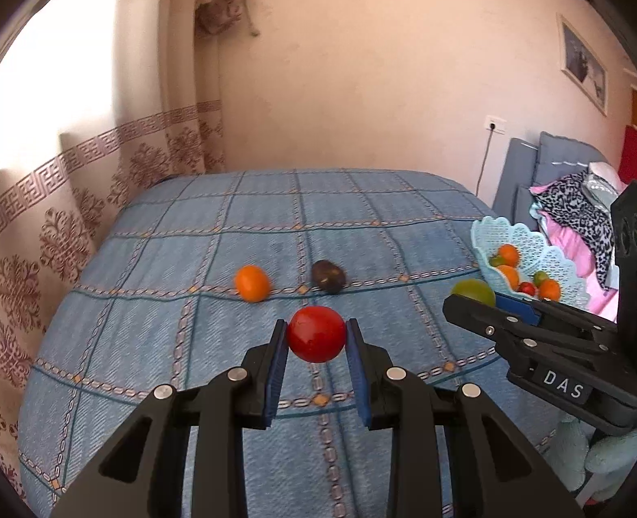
Query: Ranking the spot at pixel x=358, y=181 and the spot at pixel x=230, y=243 by distance from the camera, which comes out farther?
Result: the spot at pixel x=358, y=181
Query: the spot at pixel x=322, y=230 further from lens than the spot at pixel x=437, y=130
Write 1 for yes and 0 for no.
Result: 0
Query: How far apart, point to point, are the spot at pixel x=315, y=110 and the spot at pixel x=322, y=230 (cm)?
Result: 94.2 cm
Query: Q: distance between the spot at pixel x=358, y=181 and the spot at pixel x=179, y=155 (cm)?
Result: 60.4 cm
Query: Compute the norm of the vector from the spot at pixel x=237, y=118 to the spot at pixel x=230, y=243. I need it in cm.
Result: 98.3 cm
